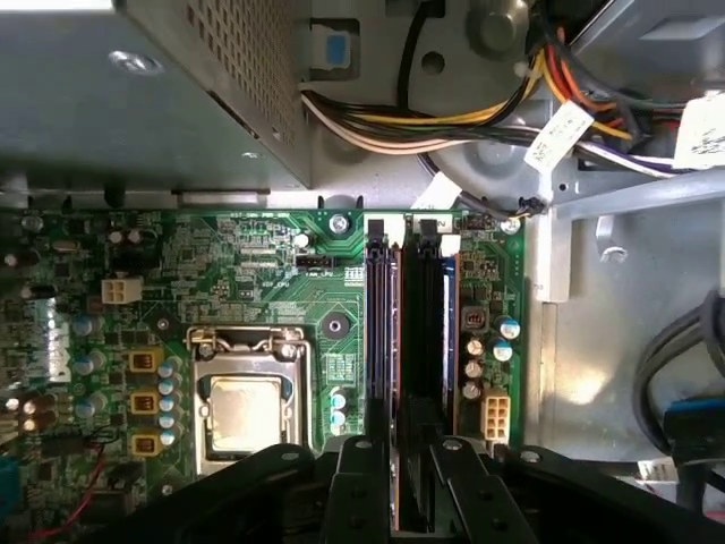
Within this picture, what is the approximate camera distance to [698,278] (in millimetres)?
206

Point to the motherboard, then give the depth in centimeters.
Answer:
[248, 283], 19.2 centimeters

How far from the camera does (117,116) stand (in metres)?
0.086

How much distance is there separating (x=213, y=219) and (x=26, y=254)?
0.271 ft

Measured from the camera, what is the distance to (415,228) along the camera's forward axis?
17.3 centimetres

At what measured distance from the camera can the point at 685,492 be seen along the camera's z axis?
17.1 cm

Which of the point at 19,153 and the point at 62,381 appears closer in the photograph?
the point at 19,153

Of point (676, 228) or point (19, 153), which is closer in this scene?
point (19, 153)

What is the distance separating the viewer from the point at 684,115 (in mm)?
97

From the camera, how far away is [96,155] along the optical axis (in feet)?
0.408

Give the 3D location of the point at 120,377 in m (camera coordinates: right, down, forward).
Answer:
(-0.106, 0.044, 0.194)

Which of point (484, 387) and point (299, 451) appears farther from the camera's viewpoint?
point (484, 387)

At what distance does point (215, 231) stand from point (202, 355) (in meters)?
0.053

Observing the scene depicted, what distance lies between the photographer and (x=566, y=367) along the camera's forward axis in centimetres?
20.9

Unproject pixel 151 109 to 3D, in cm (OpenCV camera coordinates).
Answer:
(-3.9, -3.1, 8.1)

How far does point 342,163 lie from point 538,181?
8.6cm

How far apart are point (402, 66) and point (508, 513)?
0.175 m

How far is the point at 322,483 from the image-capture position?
103mm
